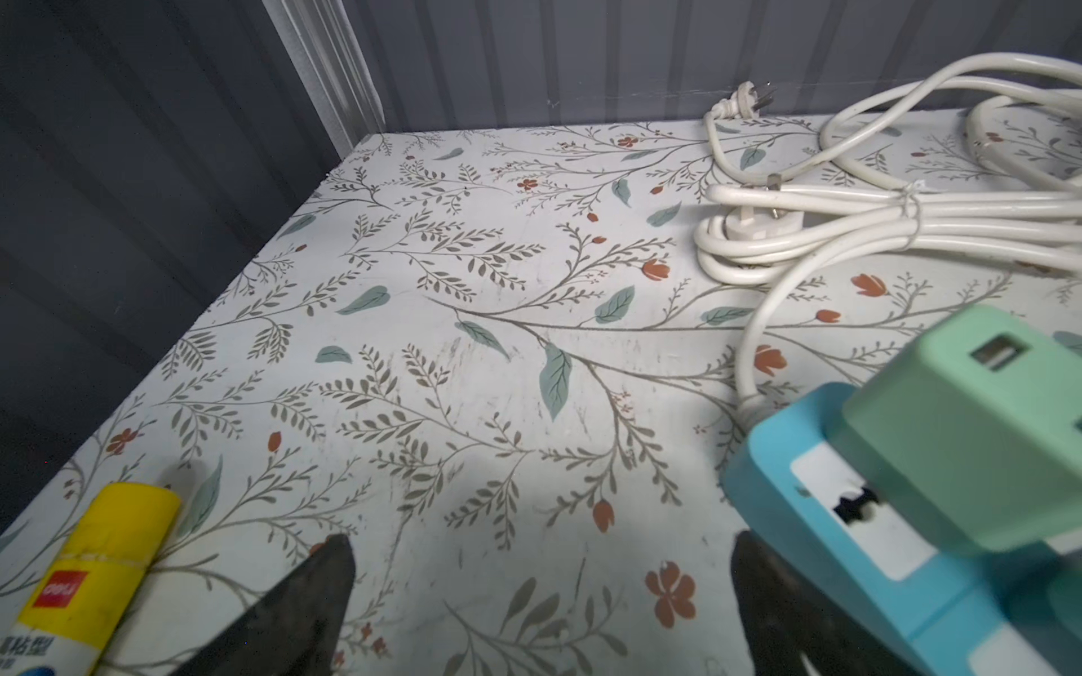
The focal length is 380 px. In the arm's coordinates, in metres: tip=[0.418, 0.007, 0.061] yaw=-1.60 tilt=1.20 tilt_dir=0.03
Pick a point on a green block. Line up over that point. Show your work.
Green block: pixel (965, 422)
Spot straight below the gripper: (556, 597)
Offset right in the picture ≈ 0.096 m
Offset up in the picture ≈ 0.017 m
Picture right, in the arm's axes = (cos(yaw), sin(yaw)) = (cos(-1.60), sin(-1.60)) = (-0.029, -1.000)
Picture up, in the arm's axes = (-sin(yaw), cos(yaw)) = (1.000, -0.029)
Move = offset right × picture right + offset up × picture up = 0.096 × (-0.029, -1.000) + 0.017 × (1.000, -0.029) = (0.014, -0.096) m
New position = tip + move = (0.418, 0.007) + (0.014, -0.096) = (0.432, -0.089) m
Length of the move = √(0.014² + (-0.096)²) = 0.097 m
Already lined up (within 0.02 m)? 0.097 ≥ 0.02, so no
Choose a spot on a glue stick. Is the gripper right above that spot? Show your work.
Glue stick: pixel (98, 577)
Spot straight below the gripper: (556, 597)
Offset right in the picture ≈ -0.158 m
Offset up in the picture ≈ 0.006 m
Picture right, in the arm's axes = (cos(yaw), sin(yaw)) = (cos(-1.60), sin(-1.60)) = (-0.029, -1.000)
Picture up, in the arm's axes = (-sin(yaw), cos(yaw)) = (1.000, -0.029)
Move = offset right × picture right + offset up × picture up = -0.158 × (-0.029, -1.000) + 0.006 × (1.000, -0.029) = (0.011, 0.158) m
New position = tip + move = (0.418, 0.007) + (0.011, 0.158) = (0.429, 0.165) m
Length of the move = √(0.011² + 0.158²) = 0.158 m
Lined up (within 0.02 m)? 0.158 ≥ 0.02, so no
